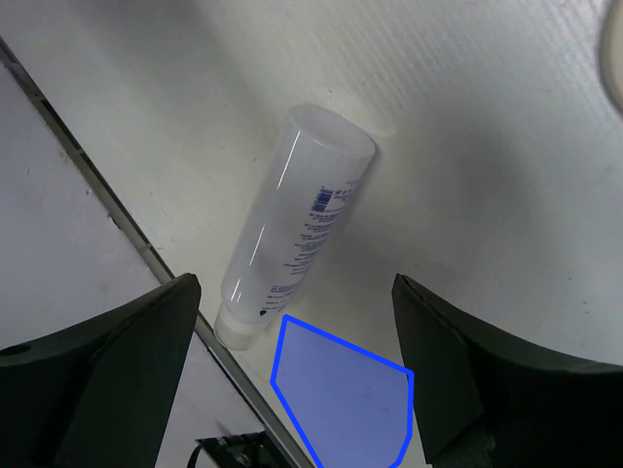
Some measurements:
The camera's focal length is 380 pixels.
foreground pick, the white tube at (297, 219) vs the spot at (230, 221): The white tube at (297, 219).
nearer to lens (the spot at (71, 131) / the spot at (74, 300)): The spot at (71, 131).
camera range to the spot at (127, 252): 32 cm.
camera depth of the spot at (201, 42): 21 cm.
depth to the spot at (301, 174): 18 cm.
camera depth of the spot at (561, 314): 19 cm.
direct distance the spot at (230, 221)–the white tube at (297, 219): 9 cm.
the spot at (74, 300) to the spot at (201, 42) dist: 32 cm.
